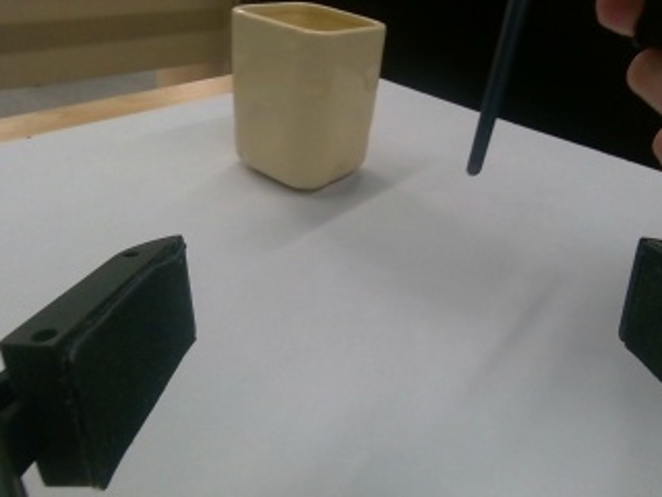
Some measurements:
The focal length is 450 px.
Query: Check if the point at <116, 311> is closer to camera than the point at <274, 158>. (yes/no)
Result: yes
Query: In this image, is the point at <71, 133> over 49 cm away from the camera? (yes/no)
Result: no
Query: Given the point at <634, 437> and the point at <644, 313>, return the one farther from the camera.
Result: the point at <634, 437>
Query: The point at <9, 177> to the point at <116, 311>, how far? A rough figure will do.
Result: ~31 cm
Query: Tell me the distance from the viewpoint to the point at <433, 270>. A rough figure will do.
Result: ~27 cm
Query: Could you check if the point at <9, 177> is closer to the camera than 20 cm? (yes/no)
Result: no
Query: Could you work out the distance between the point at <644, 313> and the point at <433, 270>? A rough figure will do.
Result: ~19 cm
